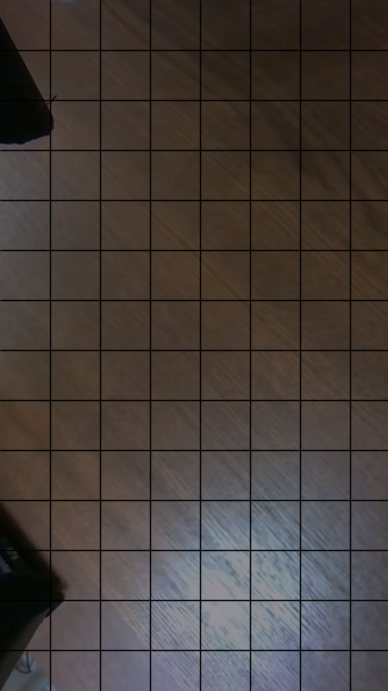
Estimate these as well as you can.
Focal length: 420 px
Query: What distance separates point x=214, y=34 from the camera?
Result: roughly 24.1 centimeters
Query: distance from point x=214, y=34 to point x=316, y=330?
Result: roughly 18.2 centimeters
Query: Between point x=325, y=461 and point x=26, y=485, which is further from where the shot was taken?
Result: point x=26, y=485
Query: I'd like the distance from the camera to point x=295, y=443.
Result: roughly 24.2 centimeters
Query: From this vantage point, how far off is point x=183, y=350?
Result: roughly 26.1 centimeters
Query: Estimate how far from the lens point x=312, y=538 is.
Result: roughly 24.3 centimeters
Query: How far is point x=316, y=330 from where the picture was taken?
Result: roughly 23.4 centimeters
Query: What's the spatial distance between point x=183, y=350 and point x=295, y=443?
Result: roughly 8.6 centimeters
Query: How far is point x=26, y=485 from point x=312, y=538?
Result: roughly 20.4 centimeters
